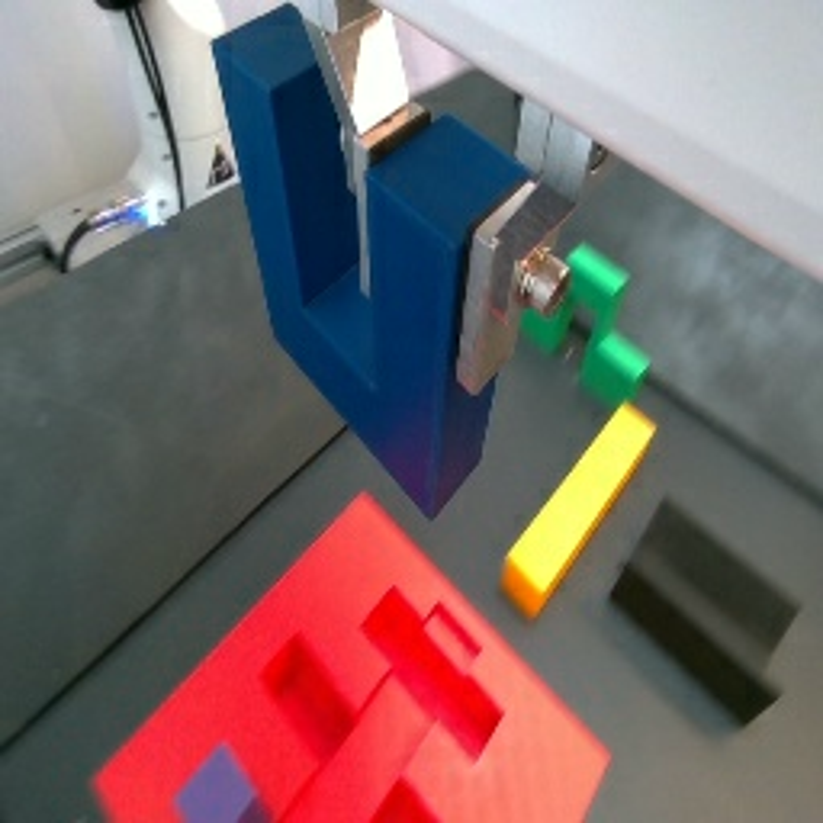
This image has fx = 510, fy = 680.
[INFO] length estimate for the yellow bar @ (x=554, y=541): 207 mm
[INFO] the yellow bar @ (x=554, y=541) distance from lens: 431 mm
